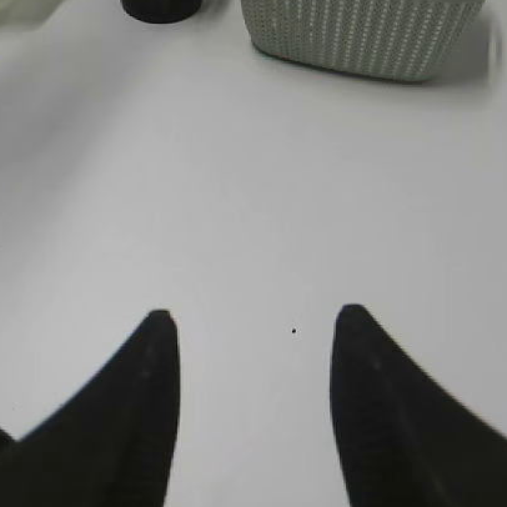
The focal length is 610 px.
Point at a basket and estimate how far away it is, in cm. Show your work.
Position in the image: (385, 15)
Endpoints: (244, 16), (473, 16)
Size in pixels = 473 - 244 = 229 px
True size ≈ 17.8 cm
Distance = focal length · true size / size in pixels = 610 · 17.8 / 229 = 47.4 cm
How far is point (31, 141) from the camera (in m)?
0.456
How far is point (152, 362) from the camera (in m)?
0.095
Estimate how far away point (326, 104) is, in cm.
49.2
